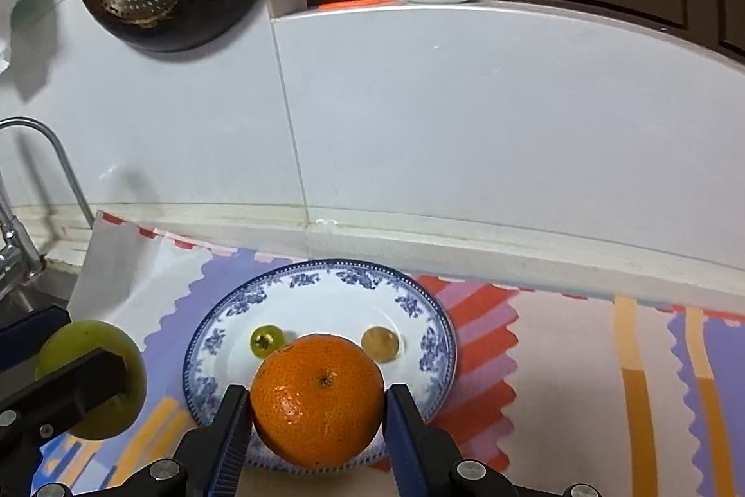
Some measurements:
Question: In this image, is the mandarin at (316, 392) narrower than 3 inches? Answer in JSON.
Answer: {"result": true}

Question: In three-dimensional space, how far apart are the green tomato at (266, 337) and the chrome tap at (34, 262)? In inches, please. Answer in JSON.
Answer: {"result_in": 19.7}

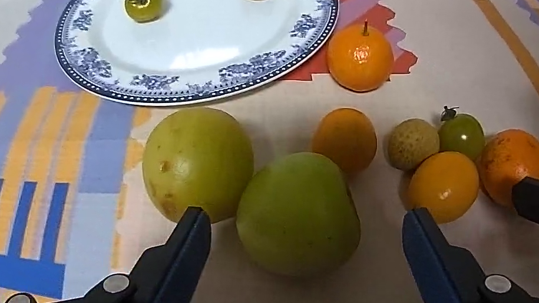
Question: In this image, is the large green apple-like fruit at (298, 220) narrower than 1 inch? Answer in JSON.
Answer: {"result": false}

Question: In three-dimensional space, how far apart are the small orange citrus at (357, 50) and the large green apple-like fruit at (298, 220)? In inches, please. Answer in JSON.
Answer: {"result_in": 4.5}

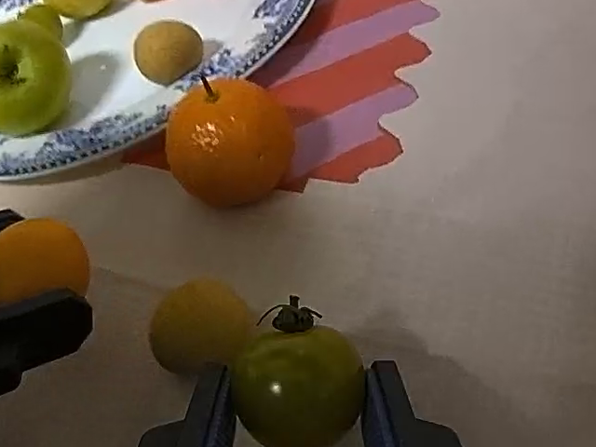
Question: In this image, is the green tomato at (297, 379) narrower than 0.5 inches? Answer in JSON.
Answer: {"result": false}

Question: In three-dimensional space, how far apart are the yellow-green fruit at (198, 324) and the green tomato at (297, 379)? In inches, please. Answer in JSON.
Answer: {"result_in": 1.6}

